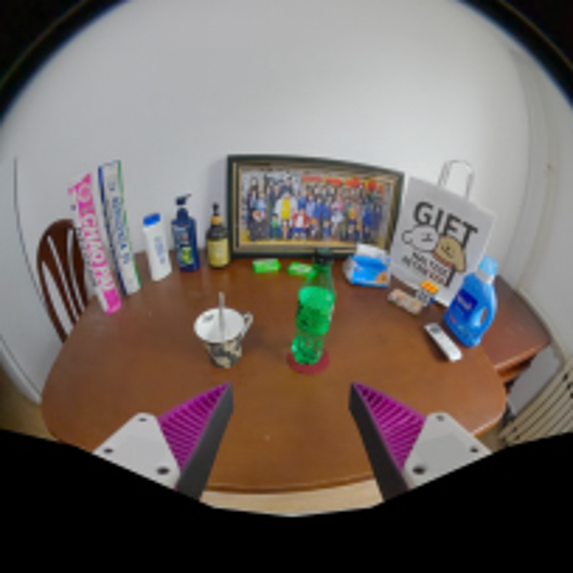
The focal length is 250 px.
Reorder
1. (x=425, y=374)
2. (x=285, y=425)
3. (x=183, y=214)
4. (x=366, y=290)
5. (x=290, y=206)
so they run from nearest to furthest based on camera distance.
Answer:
1. (x=285, y=425)
2. (x=425, y=374)
3. (x=183, y=214)
4. (x=366, y=290)
5. (x=290, y=206)

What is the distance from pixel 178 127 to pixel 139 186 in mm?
254

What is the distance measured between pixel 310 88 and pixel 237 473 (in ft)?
3.35

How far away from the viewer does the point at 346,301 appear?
678 mm

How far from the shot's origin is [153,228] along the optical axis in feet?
2.04

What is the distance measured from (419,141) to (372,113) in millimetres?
238

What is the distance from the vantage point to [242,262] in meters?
0.82

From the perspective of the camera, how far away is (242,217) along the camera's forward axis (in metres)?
0.78

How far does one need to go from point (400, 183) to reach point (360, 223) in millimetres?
214

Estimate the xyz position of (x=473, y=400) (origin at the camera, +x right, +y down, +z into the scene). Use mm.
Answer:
(431, 260, 392)

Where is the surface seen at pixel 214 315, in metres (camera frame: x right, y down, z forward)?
(-0.145, 0.059, 0.482)

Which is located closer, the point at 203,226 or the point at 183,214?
the point at 183,214

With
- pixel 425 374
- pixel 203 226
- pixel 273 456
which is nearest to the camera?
pixel 273 456

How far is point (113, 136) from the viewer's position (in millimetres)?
575

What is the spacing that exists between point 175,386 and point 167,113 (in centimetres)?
81.7

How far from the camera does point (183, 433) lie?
3.54 inches

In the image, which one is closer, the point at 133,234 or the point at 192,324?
the point at 192,324

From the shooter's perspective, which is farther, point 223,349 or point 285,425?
point 223,349

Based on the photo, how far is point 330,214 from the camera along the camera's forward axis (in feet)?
2.67

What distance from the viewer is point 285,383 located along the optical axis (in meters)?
0.45

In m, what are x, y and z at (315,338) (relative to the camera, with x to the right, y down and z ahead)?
(0.053, 0.094, 0.437)

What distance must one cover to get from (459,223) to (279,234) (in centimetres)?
58.3

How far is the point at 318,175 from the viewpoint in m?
0.75
